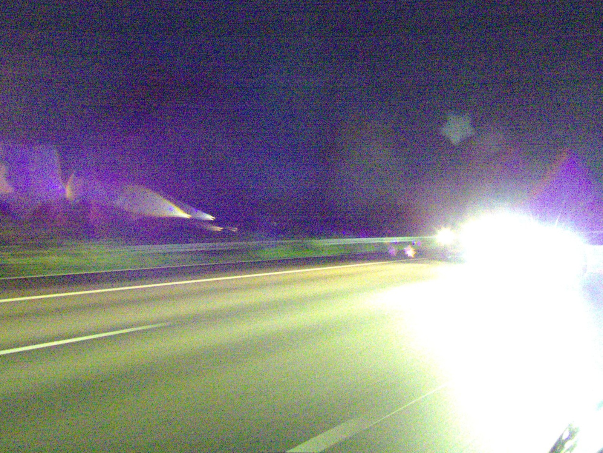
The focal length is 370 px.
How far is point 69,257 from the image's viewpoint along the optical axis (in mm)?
12215

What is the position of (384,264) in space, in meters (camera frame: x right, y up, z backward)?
(3.24, -1.42, -14.68)

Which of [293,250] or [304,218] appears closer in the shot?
[293,250]

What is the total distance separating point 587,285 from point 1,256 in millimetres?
16193

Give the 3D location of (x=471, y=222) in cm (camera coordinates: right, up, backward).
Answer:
(846, 17, -1879)

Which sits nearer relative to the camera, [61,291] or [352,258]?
[61,291]

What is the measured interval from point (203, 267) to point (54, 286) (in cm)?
495

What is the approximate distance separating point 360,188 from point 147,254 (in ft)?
59.0

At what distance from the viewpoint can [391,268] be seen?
13163 millimetres

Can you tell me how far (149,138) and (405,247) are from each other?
16.8 meters

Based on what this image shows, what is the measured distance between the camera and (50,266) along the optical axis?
11465mm

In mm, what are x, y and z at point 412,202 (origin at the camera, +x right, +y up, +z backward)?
(10142, 2134, -34541)

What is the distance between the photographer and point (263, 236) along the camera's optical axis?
21.3 metres

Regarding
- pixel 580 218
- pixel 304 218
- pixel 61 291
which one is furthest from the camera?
pixel 580 218

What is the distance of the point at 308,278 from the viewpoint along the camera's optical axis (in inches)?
416

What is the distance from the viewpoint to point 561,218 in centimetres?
5744

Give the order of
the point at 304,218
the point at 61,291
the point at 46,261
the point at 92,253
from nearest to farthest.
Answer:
1. the point at 61,291
2. the point at 46,261
3. the point at 92,253
4. the point at 304,218

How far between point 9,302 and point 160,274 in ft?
14.2

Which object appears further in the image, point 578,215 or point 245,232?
point 578,215

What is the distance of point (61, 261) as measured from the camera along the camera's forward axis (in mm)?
11867

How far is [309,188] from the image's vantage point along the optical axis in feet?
104

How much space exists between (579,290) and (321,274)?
641 centimetres

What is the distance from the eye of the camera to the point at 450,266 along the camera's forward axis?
13.9 m
